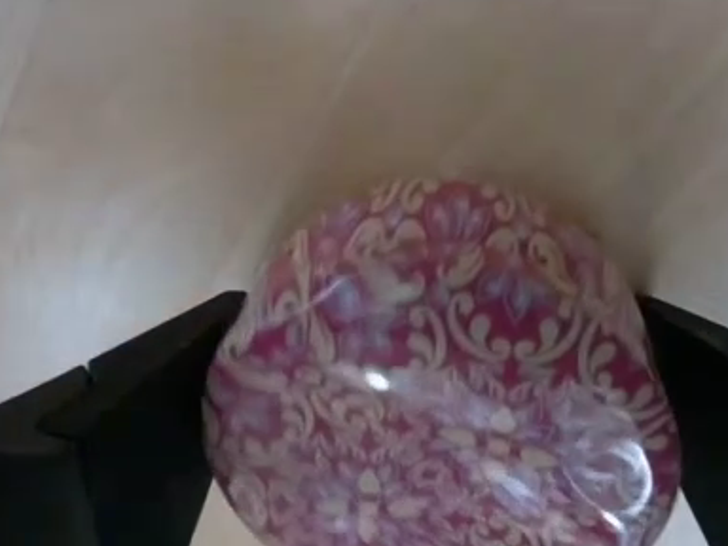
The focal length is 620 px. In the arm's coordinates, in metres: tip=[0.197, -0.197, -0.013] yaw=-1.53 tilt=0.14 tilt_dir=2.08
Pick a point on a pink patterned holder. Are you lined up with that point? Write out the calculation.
Pink patterned holder: at (438, 414)
Going straight down, the gripper lands at: (435, 320)
Error right in the picture ≈ 0.001 m
Error up in the picture ≈ 0.007 m, after correcting for the viewing angle (in raw pixels, the point is below the landing spot)
Picture right, in the arm's axes = (cos(yaw), sin(yaw)) = (cos(-1.53), sin(-1.53)) = (0.041, -0.999)
Picture up, in the arm's axes = (-sin(yaw), cos(yaw)) = (0.999, 0.041)
Move = error right · picture right + error up · picture up = 0.001 · (0.041, -0.999) + 0.007 · (0.999, 0.041) = (0.007, -0.001) m
Goal = tip + move = (0.197, -0.197) + (0.007, -0.001) = (0.204, -0.198) m
Distance to move = √(0.007² + (-0.001)²) = 0.007 m
Lined up (within 0.02 m)? 0.007 < 0.02, so yes
